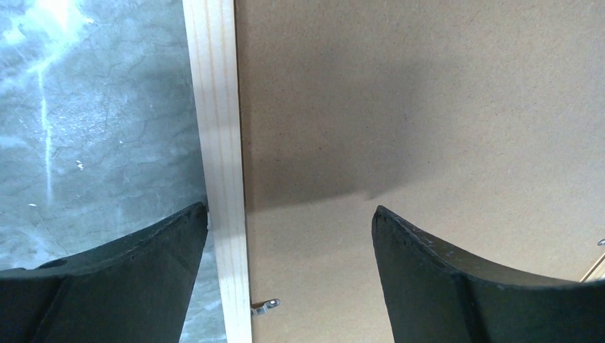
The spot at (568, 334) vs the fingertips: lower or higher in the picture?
Lower
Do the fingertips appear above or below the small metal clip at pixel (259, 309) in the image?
Above
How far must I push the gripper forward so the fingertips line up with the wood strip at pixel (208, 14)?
1.0 inches
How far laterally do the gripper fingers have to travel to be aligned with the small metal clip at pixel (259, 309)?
Left 0.8 inches
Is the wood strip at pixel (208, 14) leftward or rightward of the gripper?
Left
